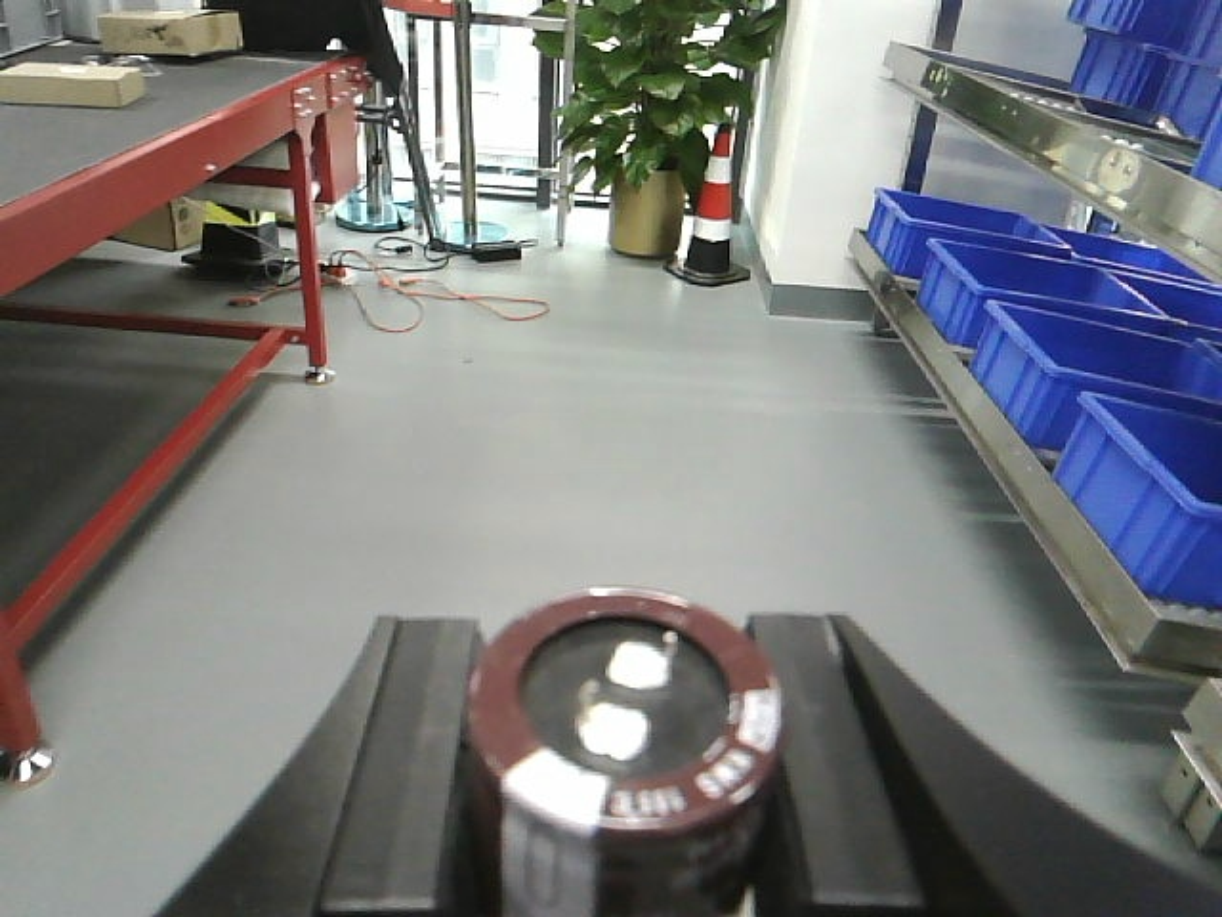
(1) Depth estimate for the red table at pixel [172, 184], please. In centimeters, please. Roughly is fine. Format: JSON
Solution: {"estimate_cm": 165}
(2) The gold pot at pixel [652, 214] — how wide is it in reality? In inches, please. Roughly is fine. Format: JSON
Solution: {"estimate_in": 10}
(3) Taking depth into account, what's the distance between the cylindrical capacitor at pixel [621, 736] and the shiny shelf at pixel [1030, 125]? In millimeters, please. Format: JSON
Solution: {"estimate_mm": 1961}
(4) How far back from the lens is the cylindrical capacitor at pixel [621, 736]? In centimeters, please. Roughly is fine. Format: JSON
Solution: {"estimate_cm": 9}
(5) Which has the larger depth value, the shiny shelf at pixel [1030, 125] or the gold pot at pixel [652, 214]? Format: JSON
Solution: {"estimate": "gold pot"}
